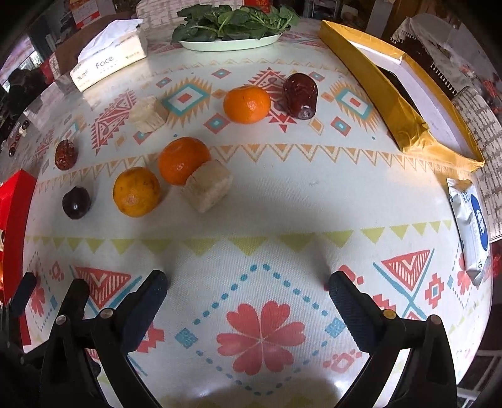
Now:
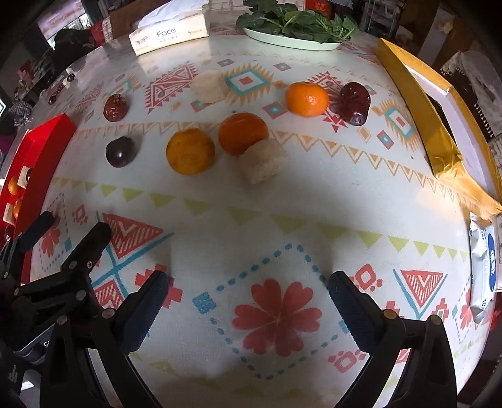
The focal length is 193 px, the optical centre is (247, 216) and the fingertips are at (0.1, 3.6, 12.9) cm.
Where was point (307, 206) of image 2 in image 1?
[264, 221]
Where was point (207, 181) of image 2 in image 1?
[159, 218]
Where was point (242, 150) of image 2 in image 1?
[184, 180]
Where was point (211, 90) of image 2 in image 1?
[149, 118]
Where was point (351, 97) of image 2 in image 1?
[295, 90]
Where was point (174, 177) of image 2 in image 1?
[128, 220]
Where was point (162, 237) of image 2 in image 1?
[132, 282]
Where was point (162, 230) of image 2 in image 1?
[129, 275]
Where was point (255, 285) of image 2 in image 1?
[229, 312]
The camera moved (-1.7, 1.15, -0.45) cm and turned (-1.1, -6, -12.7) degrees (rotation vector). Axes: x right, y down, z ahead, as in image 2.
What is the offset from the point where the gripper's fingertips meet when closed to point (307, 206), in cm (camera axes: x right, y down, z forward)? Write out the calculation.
Match in image 1: (264, 221)
Lens distortion: small
With the camera's turn undone = (264, 221) rotated by (1.1, 6, 12.7) degrees = (283, 223)
Disparity in x = 283 − 307 = -24 px
Pixels from centre = 283 − 247 = 36 px
Depth = (focal length × move right − pixels from centre × move ahead) ÷ disparity = (193 × (-1.7) − 36 × (-0.45)) ÷ (-24) = (-328.1 − (-16.2)) ÷ (-24) = -311.9 ÷ (-24) = 13.0 cm
Right of the camera = (x − centre x) × depth ÷ focal length = (307 − 247) × 13.0 ÷ 193 = 4.0 cm
Down from the camera = (y − centre y) × depth ÷ focal length = (206 − 216) × 13.0 ÷ 193 = -0.7 cm
From the fingertips = (right, down, depth) − fingertips = (4.0, -0.7, 13.0) − (0.1, 3.6, 12.9) = (3.9, -4.3, 0.1) cm
If I closed now, would that point be between the fingertips? no
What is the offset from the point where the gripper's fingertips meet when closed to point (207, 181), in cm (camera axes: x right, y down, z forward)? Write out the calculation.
Match in image 1: (159, 218)
Lens distortion: too large to triangulate
Estimated depth ≈ 13.6 cm
Right of the camera = (x − centre x) × depth ÷ focal length = (207 − 247) × 13.6 ÷ 193 = -2.8 cm
Down from the camera = (y − centre y) × depth ÷ focal length = (181 − 216) × 13.6 ÷ 193 = -2.5 cm
From the fingertips = (right, down, depth) − fingertips = (-2.8, -2.5, 13.6) − (0.1, 3.6, 12.9) = (-2.9, -6.1, 0.7) cm
If I closed now, would that point be between the fingertips? no
